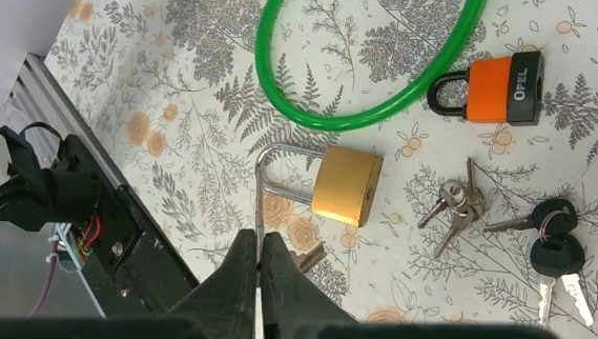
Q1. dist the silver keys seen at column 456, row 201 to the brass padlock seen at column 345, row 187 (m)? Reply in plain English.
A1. A string stretched from the silver keys seen at column 456, row 201 to the brass padlock seen at column 345, row 187 would measure 0.081 m.

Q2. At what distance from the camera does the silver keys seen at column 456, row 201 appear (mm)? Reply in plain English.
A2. The distance between the lens and the silver keys seen at column 456, row 201 is 326 mm.

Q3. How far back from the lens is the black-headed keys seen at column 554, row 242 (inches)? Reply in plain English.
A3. The black-headed keys seen at column 554, row 242 lies at roughly 11.3 in from the camera.

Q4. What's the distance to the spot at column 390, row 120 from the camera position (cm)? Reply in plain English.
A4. Along the camera's viewing axis, the spot at column 390, row 120 is 36.5 cm out.

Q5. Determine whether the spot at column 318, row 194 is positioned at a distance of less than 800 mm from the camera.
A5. Yep

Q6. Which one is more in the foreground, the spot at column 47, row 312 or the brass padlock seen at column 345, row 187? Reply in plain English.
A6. Of the brass padlock seen at column 345, row 187 and the spot at column 47, row 312, the one nearer the lens is the brass padlock seen at column 345, row 187.

